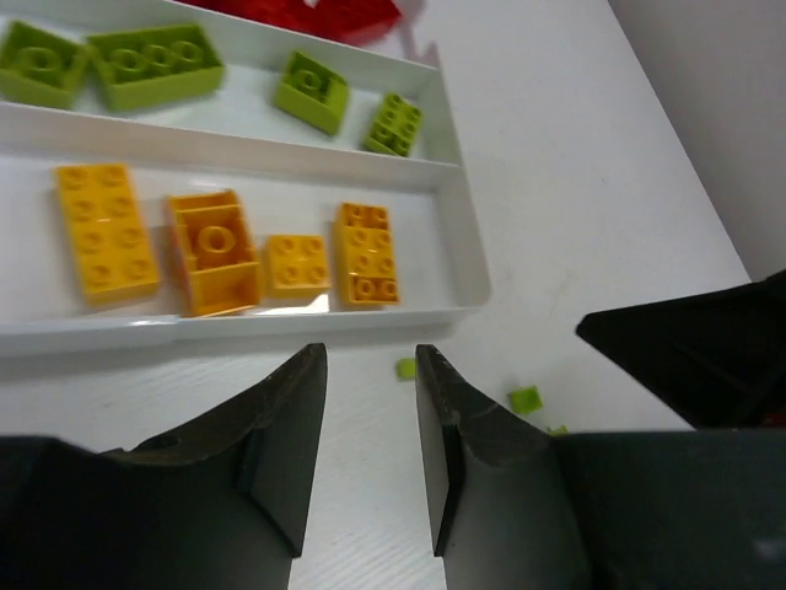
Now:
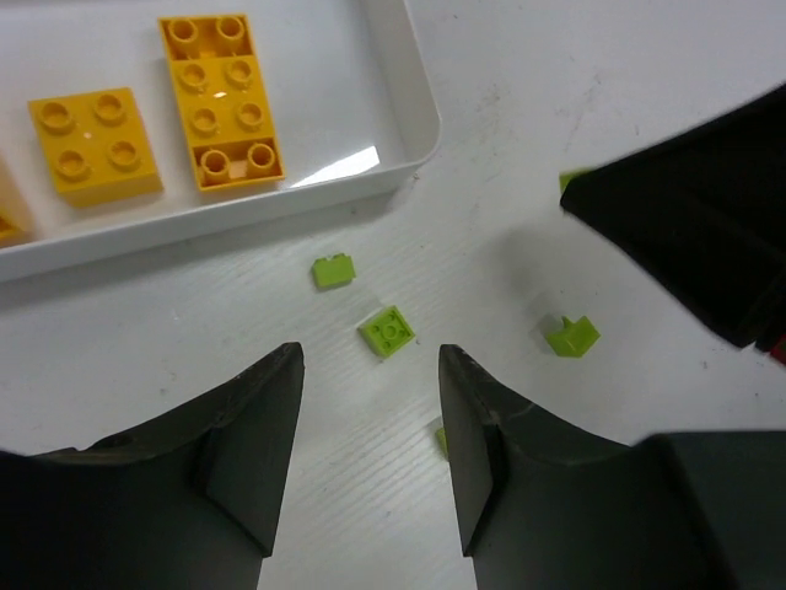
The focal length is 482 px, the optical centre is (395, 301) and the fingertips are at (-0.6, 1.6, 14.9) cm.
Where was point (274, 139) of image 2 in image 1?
[397, 280]
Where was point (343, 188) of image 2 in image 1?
[423, 316]
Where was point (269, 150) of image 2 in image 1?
[395, 286]
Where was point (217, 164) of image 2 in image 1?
[365, 288]
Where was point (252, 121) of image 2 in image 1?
[387, 267]
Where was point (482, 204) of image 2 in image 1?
[500, 341]
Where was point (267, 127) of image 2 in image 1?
[393, 273]
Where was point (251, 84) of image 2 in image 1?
[387, 247]
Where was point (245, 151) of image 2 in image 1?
[380, 284]
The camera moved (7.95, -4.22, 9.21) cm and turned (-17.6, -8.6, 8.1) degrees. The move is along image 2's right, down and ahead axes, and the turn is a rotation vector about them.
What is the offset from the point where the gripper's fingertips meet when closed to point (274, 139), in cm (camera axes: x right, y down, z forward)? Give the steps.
Match in image 1: (397, 280)
Lens distortion: small
Corrected for the turn = (397, 280) rotated by (17.6, 8.6, -8.1) degrees = (458, 118)
Shift in x = 458 - 274 = 184 px
Pixels from centre = 458 - 395 = 63 px
Depth = (focal length * move right - pixels from centre * move ahead) / shift = (482 * 7.95 - 63 * 9.21) / 184 = (3831.9 - 580.23) / 184 = 3251.67 / 184 = 17.7 cm
Right of the camera = (x - centre x) * depth / focal length = (274 - 395) * 17.7 / 482 = -4.4 cm
Down from the camera = (y - centre y) * depth / focal length = (139 - 301) * 17.7 / 482 = -5.9 cm
Offset = (right, down, depth) - fingertips = (-4.4, -5.9, 17.7) - (-0.6, 1.6, 14.9) = (-3.8, -7.5, 2.8) cm
Would closing now pinch that exact spot? no
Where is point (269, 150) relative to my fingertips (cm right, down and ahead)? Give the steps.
Match in image 1: (395, 286)
Lens distortion: small
Corrected for the turn = (395, 286) rotated by (17.6, 8.6, -8.1) degrees = (457, 125)
Shift in x = 457 - 269 = 188 px
Pixels from centre = 457 - 395 = 62 px
Depth = (focal length * move right - pixels from centre * move ahead) / shift = (482 * 7.95 - 62 * 9.21) / 188 = (3831.9 - 571.02) / 188 = 3260.88 / 188 = 17.3 cm
Right of the camera = (x - centre x) * depth / focal length = (269 - 395) * 17.3 / 482 = -4.5 cm
Down from the camera = (y - centre y) * depth / focal length = (150 - 301) * 17.3 / 482 = -5.4 cm
Offset = (right, down, depth) - fingertips = (-4.5, -5.4, 17.3) - (-0.6, 1.6, 14.9) = (-3.9, -7.0, 2.4) cm
Would closing now pinch that exact spot? no
